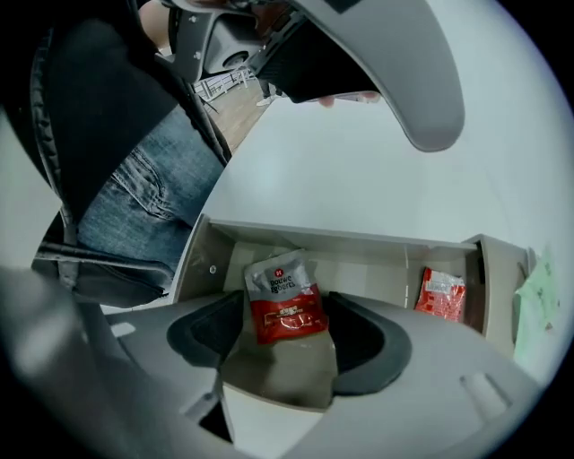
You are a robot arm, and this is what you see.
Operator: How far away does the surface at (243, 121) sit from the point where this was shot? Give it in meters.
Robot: 1.671 meters.
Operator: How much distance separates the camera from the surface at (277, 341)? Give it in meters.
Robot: 0.102 meters.
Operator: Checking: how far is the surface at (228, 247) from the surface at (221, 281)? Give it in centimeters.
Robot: 3.6 centimeters.
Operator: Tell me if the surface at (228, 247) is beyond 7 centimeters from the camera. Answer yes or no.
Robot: Yes.
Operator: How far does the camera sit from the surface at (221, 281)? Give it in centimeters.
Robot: 12.5 centimeters.
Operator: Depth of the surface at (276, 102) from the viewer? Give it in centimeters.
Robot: 28.6 centimeters.
